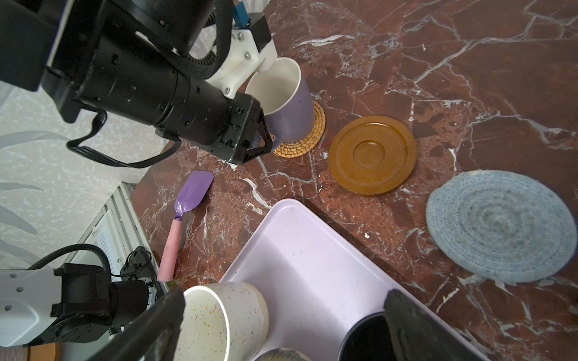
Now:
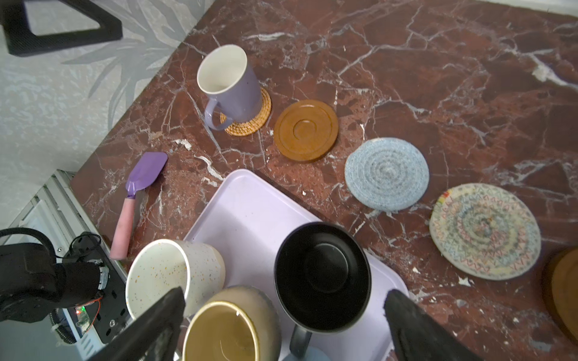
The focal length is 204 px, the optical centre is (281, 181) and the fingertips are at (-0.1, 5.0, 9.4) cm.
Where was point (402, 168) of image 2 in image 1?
[525, 218]
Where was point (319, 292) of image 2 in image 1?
out of view
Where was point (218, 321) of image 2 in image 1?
out of view
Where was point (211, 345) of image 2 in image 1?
out of view
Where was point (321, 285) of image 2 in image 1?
out of view
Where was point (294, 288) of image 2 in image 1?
out of view
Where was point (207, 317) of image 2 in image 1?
out of view
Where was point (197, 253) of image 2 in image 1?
[238, 306]
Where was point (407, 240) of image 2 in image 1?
[534, 332]
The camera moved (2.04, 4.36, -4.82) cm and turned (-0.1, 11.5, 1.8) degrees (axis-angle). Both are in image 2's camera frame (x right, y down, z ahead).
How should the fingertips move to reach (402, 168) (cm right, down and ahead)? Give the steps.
Same point in image 1: (525, 218)
Lens distortion: small
Corrected for the turn = (525, 218) rotated by (0.1, -11.5, -1.8) degrees = (445, 205)
Disparity in x = 445 - 402 = 43 px
Pixels from centre = 445 - 281 = 164 px
Depth = (focal length * move right - pixels from centre * move ahead) / disparity = (204 * 2.04 - 164 * (-4.82)) / 43 = (416.16 - (-790.48)) / 43 = 1206.64 / 43 = 28.1 cm
Right of the camera = (x - centre x) * depth / focal length = (402 - 281) * 28.1 / 204 = 16.7 cm
Down from the camera = (y - centre y) * depth / focal length = (168 - 181) * 28.1 / 204 = -1.8 cm
From the fingertips = (right, down, depth) - fingertips = (16.7, -1.8, 28.1) - (-0.1, 5.0, 9.4) = (16.8, -6.8, 18.7) cm
Is that point where the fingertips would close? no
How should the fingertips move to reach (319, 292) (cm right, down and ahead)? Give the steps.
Same point in image 1: out of view, so can't triangulate
Depth by eye: about 26.5 cm
Right of the camera: about 5.0 cm
Down from the camera: about 13.5 cm
From the fingertips = (right, down, depth) - fingertips = (5.0, 13.5, 26.5) - (-0.1, 5.0, 9.4) = (5.1, 8.5, 17.1) cm
Is that point where the fingertips would close? no
